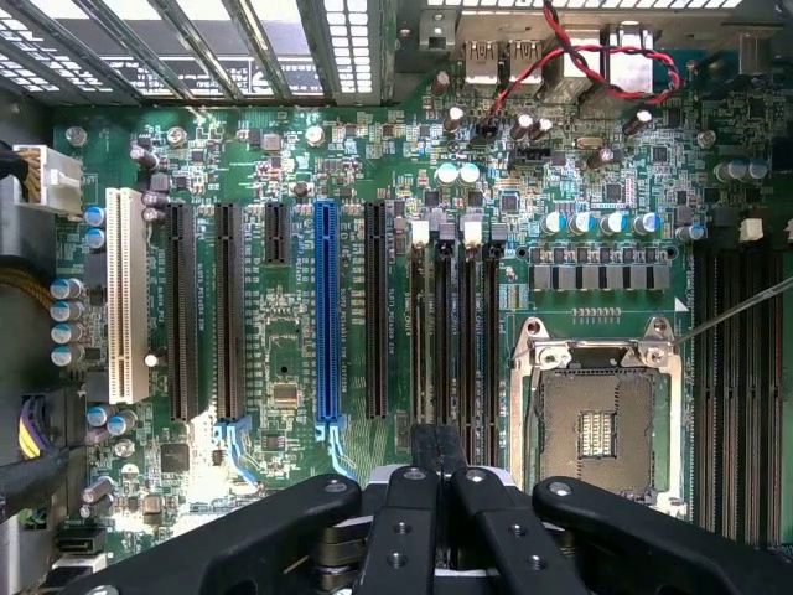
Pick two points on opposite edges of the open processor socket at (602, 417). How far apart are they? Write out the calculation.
Physical span ≈ 7.8 cm
Opposite edges: (509, 417), (682, 417)
Span in pixels = 682 − 509 = 173 px
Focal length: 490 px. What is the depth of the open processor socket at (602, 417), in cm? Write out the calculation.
Depth = focal length × physical span / span in pixels = 490 × 7.8 / 173 = 22.1 cm
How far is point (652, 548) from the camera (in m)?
0.085
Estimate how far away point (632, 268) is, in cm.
21.0
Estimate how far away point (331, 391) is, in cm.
20.4
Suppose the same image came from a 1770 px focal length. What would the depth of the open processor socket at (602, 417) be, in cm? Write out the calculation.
Depth = focal length × physical span / span in pixels = 1770 × 7.8 / 173 = 79.8 cm
